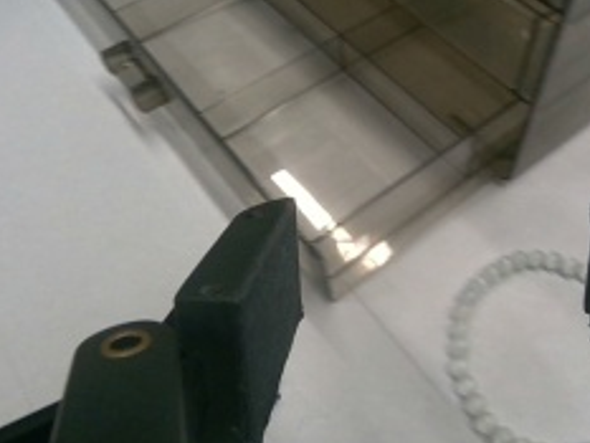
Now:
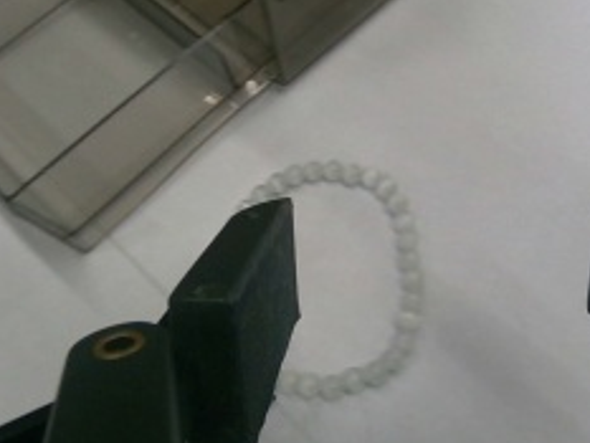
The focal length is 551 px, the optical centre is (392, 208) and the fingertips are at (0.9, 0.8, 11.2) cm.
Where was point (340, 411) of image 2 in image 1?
out of view
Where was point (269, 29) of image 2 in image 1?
[521, 134]
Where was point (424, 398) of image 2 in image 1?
out of view
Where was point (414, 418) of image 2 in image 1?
out of view
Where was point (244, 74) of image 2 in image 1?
[472, 167]
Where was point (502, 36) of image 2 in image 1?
out of view
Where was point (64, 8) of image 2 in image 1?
[316, 90]
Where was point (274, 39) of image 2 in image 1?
[520, 143]
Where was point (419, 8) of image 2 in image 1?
out of view
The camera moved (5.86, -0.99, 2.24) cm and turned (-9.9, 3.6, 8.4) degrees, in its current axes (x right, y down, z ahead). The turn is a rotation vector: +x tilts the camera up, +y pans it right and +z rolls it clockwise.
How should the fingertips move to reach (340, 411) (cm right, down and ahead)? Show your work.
Same point in image 1: out of view, so can't triangulate
Estimated depth ≈ 13.8 cm
Right of the camera = (x − centre x) × depth ÷ focal length = (340 − 392) × 13.8 ÷ 551 = -1.3 cm
Down from the camera = (y − centre y) × depth ÷ focal length = (411 − 208) × 13.8 ÷ 551 = 5.1 cm
Offset = (right, down, depth) − fingertips = (-1.3, 5.1, 13.8) − (0.9, 0.8, 11.2) = (-2.2, 4.3, 2.6) cm
Between the fingers? no
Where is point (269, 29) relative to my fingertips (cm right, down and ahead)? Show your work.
Same point in image 1: (521, 134)
Lens distortion: small
Without the rotation = (521, 134) rotated by (9.9, -3.6, -8.4) degrees = (470, 19)
Disparity in x = 470 − 269 = 201 px
Pixels from centre = 470 − 392 = 78 px
Depth = (focal length × move right − pixels from centre × move ahead) ÷ disparity = (551 × 5.86 − 78 × 2.24) ÷ 201 = (3228.86 − 174.72) ÷ 201 = 3054.14 ÷ 201 = 15.2 cm
Right of the camera = (x − centre x) × depth ÷ focal length = (269 − 392) × 15.2 ÷ 551 = -3.4 cm
Down from the camera = (y − centre y) × depth ÷ focal length = (29 − 208) × 15.2 ÷ 551 = -4.9 cm
Offset = (right, down, depth) − fingertips = (-3.4, -4.9, 15.2) − (0.9, 0.8, 11.2) = (-4.3, -5.7, 4.0) cm
Between the fingers? no
